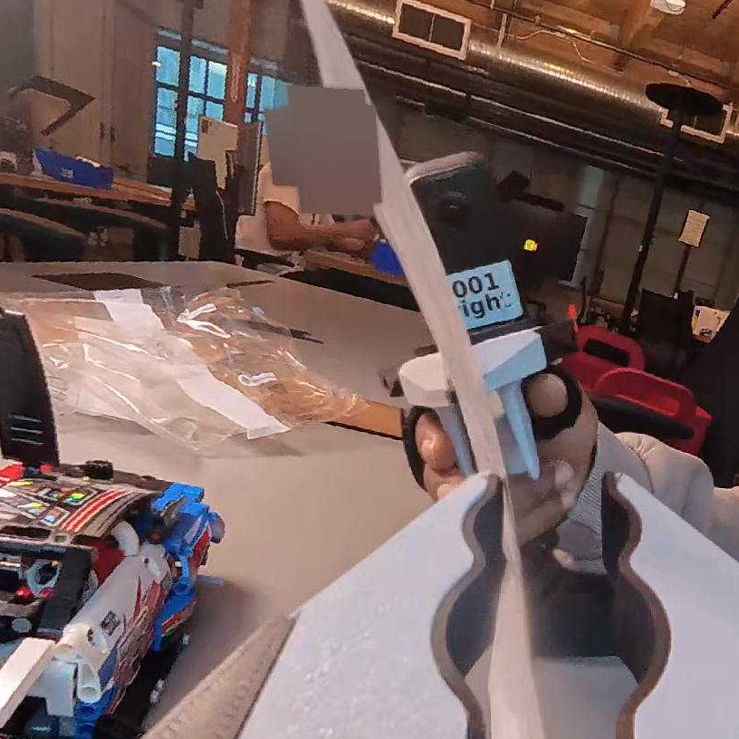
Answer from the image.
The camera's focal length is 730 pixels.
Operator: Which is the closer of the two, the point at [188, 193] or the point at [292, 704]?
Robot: point at [292, 704]
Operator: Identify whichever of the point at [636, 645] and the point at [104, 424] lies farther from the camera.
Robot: point at [104, 424]
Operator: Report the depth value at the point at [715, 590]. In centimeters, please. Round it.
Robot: 9
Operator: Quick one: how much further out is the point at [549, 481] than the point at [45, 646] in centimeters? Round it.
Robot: 9
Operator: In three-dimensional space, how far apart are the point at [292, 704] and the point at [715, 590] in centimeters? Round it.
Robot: 6
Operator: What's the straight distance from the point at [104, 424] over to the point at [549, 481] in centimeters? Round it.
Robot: 44
